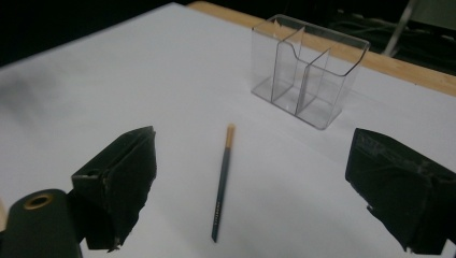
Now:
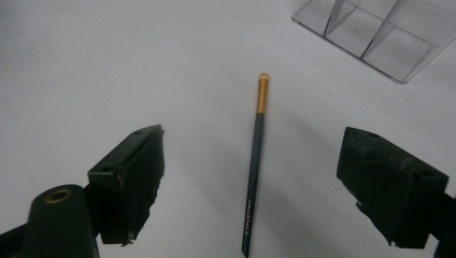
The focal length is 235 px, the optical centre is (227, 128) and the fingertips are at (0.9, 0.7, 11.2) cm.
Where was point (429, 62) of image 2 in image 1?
[338, 118]
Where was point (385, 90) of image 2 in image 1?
[311, 134]
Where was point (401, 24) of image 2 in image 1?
[320, 96]
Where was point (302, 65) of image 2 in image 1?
[258, 119]
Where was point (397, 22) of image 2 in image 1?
[317, 94]
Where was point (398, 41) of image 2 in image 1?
[318, 105]
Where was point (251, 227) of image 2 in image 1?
[219, 220]
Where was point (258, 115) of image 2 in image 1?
[226, 149]
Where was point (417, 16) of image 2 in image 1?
[329, 91]
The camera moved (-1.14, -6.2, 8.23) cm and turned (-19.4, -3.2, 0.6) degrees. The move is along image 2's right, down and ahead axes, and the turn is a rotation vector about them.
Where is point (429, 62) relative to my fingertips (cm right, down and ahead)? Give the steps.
In image 1: (338, 118)
Lens distortion: small
Corrected for the turn = (338, 118) rotated by (19.4, 3.2, -0.6) degrees = (364, 31)
Disparity in x = 364 − 429 = -65 px
Pixels from centre = 364 − 227 = 137 px
Depth = (focal length × move right − pixels from centre × move ahead) / disparity = (235 × (-1.14) − 137 × 8.23) / (-65) = (-267.9 − 1127.51) / (-65) = -1395.41 / (-65) = 21.5 cm
Right of the camera ≈ 18.7 cm
Down from the camera ≈ -6.1 cm
Offset = (right, down, depth) − fingertips = (18.7, -6.1, 21.5) − (0.9, 0.7, 11.2) = (17.8, -6.8, 10.3) cm
Between the fingers? no
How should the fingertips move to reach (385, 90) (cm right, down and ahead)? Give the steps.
In image 1: (311, 134)
Lens distortion: small
Corrected for the turn = (311, 134) rotated by (19.4, 3.2, -0.6) degrees = (331, 50)
Disparity in x = 331 − 385 = -54 px
Pixels from centre = 331 − 227 = 104 px
Depth = (focal length × move right − pixels from centre × move ahead) / disparity = (235 × (-1.14) − 104 × 8.23) / (-54) = (-267.9 − 855.92) / (-54) = -1123.82 / (-54) = 20.8 cm
Right of the camera ≈ 14.2 cm
Down from the camera ≈ -3.4 cm
Offset = (right, down, depth) − fingertips = (14.2, -3.4, 20.8) − (0.9, 0.7, 11.2) = (13.3, -4.1, 9.6) cm
Between the fingers? no
